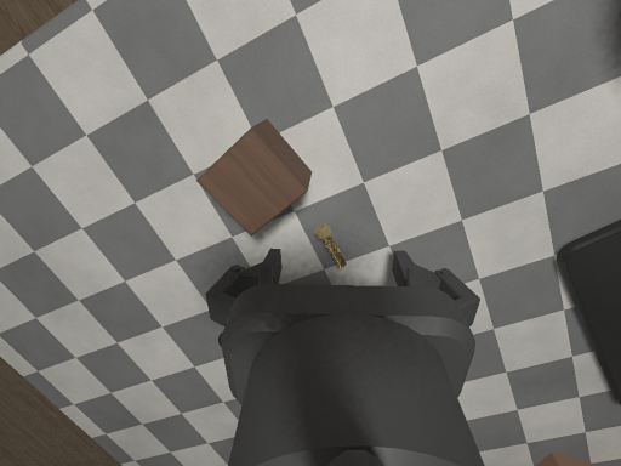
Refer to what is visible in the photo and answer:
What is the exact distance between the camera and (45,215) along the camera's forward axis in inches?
8.14

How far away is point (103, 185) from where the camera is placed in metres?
0.195

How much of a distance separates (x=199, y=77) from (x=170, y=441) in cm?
31.9

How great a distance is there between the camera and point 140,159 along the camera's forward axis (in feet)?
0.611

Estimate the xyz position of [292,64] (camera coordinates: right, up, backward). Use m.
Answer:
(-0.009, 0.084, -0.160)

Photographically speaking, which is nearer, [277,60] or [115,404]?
[277,60]

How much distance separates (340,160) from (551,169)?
114 mm

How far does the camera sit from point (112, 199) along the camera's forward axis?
199 millimetres

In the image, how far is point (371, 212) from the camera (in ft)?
0.626

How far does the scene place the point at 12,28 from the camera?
95.1 centimetres

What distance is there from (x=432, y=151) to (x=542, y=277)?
112 millimetres

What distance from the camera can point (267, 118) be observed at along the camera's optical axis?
0.563 ft

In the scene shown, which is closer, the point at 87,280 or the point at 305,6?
the point at 305,6

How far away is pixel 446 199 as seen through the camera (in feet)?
0.604

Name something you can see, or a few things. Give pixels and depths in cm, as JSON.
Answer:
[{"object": "bolt", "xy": [330, 244], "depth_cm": 19.4}, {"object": "cube", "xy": [257, 177], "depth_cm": 14.7}]

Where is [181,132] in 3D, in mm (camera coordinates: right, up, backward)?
(-72, 56, -178)

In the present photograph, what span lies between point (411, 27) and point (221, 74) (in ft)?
0.313

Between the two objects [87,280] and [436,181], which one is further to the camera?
[87,280]
